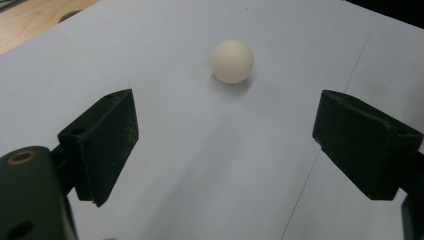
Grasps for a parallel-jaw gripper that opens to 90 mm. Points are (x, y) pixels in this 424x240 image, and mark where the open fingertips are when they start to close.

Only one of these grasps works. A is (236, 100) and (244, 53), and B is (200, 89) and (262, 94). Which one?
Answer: A

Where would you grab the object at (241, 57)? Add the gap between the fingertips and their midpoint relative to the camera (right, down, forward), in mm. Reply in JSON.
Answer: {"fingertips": [[200, 69], [257, 71]], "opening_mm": 56, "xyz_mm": [17, -48, 211]}

